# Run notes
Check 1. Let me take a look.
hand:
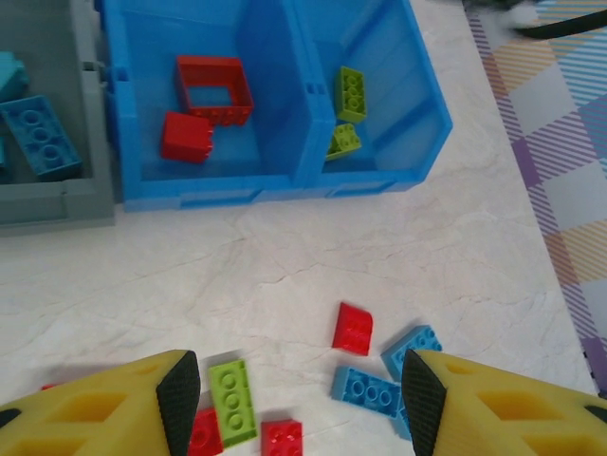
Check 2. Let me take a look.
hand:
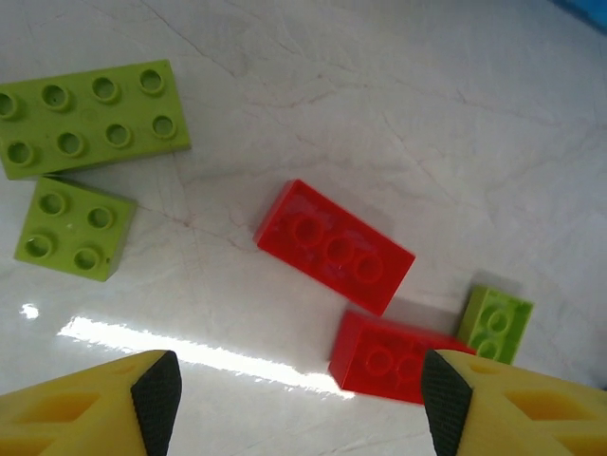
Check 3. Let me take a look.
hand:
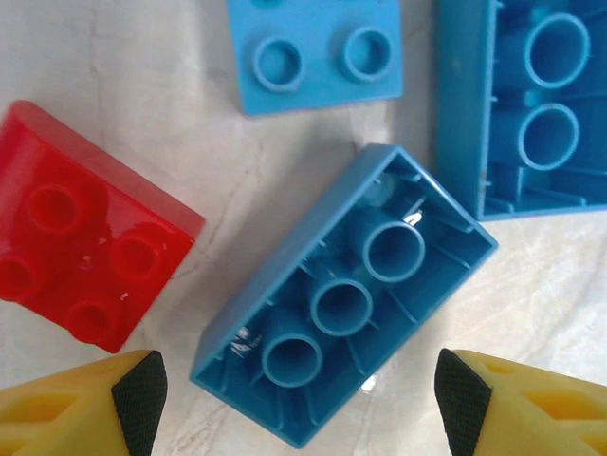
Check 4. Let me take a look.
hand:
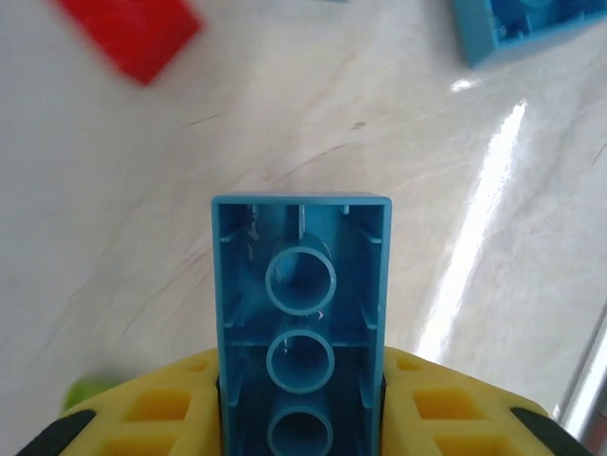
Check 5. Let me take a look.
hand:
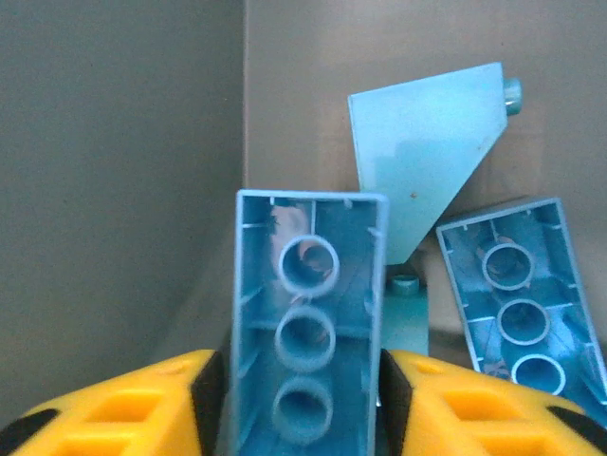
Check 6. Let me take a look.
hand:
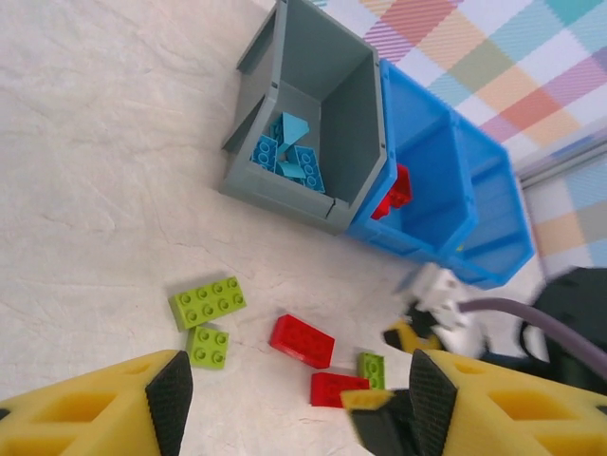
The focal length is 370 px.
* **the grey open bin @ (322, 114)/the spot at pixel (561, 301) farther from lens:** grey open bin @ (322, 114)
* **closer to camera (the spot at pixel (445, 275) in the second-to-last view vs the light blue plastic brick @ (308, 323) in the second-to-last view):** light blue plastic brick @ (308, 323) in the second-to-last view
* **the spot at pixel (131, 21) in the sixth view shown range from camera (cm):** 43
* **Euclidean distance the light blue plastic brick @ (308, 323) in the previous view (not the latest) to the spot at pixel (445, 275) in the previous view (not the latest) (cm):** 6
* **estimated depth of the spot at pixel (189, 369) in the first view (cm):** 9
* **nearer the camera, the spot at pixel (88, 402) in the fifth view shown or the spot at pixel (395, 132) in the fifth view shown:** spot at pixel (88, 402) in the fifth view shown
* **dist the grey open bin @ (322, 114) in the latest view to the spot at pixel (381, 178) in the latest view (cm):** 19
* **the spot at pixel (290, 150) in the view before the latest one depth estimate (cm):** 14
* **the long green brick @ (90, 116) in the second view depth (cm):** 13
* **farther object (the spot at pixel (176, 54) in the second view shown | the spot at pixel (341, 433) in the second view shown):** spot at pixel (341, 433) in the second view shown
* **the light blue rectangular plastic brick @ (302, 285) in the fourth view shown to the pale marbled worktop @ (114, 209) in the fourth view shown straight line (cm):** 9
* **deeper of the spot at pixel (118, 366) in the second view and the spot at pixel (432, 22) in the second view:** spot at pixel (432, 22) in the second view
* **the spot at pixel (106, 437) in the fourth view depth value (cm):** 6
